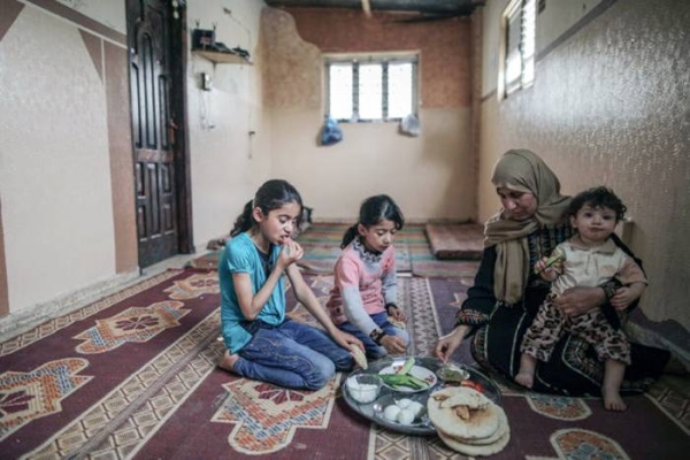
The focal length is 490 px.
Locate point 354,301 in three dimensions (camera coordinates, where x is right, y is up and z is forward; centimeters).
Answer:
(4, -29, 200)

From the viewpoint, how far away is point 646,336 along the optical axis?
7.35 feet

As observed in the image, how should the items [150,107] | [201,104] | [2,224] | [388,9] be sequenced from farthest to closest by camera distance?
[388,9] > [201,104] > [150,107] > [2,224]

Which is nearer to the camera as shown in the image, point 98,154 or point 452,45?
point 98,154

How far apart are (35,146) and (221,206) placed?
2.85m

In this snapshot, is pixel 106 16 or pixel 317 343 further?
pixel 106 16

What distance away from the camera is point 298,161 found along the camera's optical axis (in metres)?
7.43

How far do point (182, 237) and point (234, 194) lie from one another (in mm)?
1421

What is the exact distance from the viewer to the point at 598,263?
168 centimetres

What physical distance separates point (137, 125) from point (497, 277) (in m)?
3.11

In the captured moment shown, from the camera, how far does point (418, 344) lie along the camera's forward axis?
233 cm

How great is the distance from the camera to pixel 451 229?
605 centimetres

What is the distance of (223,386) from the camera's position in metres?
1.83

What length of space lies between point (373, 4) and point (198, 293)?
16.7 ft

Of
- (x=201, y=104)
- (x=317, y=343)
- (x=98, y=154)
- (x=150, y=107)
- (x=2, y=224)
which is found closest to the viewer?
(x=317, y=343)

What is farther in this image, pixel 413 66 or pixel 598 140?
pixel 413 66

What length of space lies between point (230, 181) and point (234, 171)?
16 centimetres

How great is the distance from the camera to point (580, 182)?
9.73 feet

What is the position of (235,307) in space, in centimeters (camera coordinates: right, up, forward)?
(-44, -31, 198)

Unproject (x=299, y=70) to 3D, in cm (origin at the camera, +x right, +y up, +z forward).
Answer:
(-67, 235, 719)

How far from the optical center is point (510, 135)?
193 inches

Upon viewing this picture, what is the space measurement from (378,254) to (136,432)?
1.15 meters

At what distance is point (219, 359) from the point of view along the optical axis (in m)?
2.12
